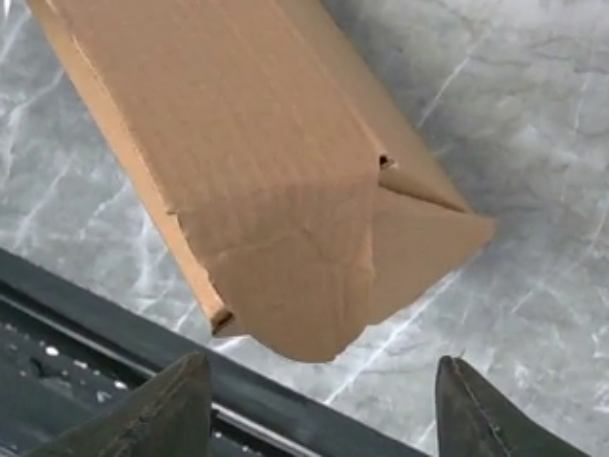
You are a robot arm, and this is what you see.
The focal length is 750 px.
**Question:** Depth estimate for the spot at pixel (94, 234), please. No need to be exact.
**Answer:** 34 centimeters

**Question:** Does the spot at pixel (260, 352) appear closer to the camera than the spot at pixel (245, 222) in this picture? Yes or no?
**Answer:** No

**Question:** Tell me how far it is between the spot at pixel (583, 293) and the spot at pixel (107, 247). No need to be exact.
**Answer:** 20 centimeters

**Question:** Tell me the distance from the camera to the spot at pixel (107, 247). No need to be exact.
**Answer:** 34 centimeters

